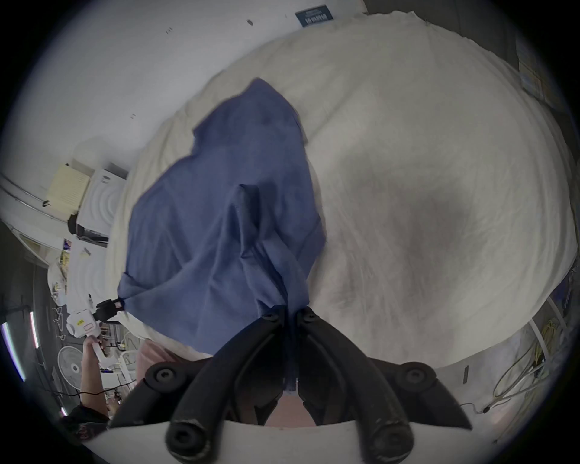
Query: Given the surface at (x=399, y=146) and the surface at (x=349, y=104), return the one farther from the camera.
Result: the surface at (x=349, y=104)
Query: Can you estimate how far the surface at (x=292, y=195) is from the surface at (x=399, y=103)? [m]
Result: 0.169 metres
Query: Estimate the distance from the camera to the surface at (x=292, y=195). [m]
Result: 0.162 metres
